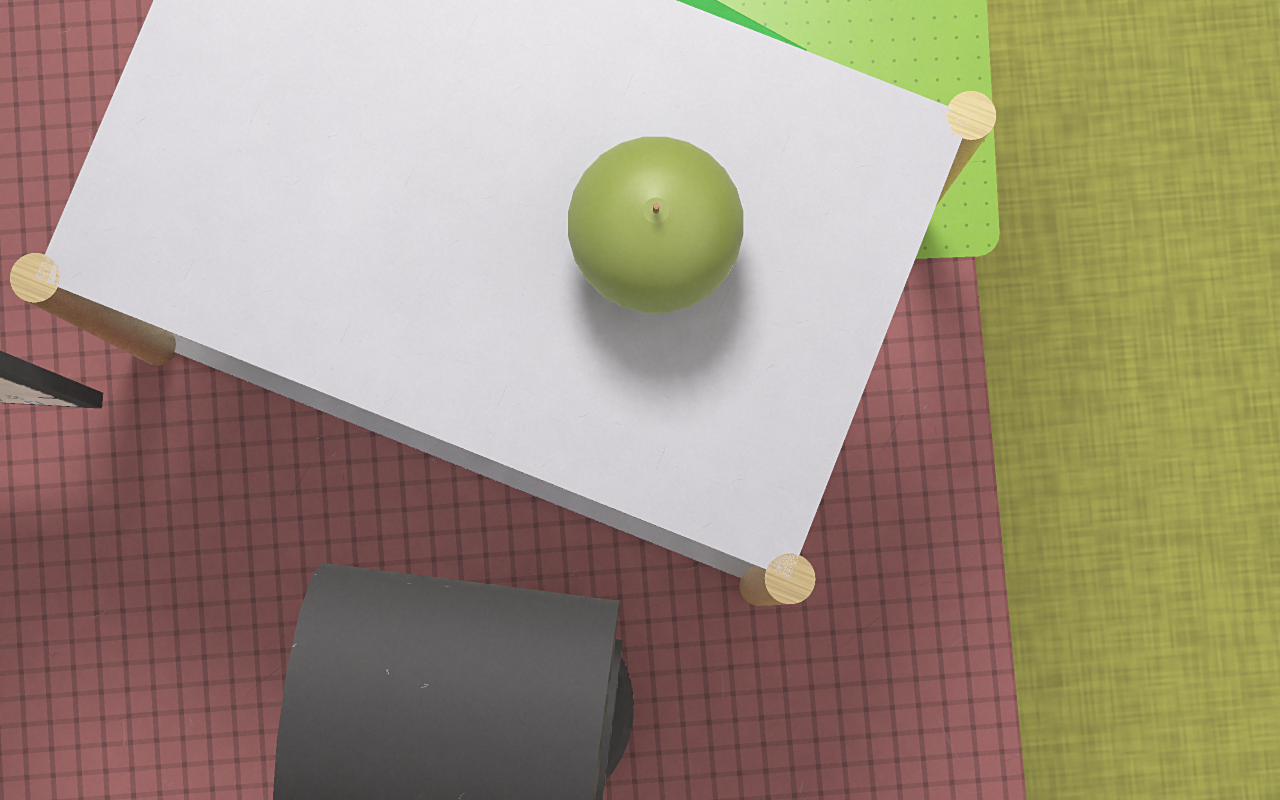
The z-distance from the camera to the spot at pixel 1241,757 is 6.0 ft.
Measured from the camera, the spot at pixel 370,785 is 2.1 ft away.
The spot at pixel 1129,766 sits 6.0 ft from the camera.
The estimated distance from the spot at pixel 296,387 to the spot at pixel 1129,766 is 2.9 ft.
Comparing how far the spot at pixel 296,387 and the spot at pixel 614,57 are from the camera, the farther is the spot at pixel 296,387.
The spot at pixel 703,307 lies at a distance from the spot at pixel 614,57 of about 0.4 ft.
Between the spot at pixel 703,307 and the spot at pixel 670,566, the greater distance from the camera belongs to the spot at pixel 670,566.
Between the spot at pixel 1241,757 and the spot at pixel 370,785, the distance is 4.3 ft.
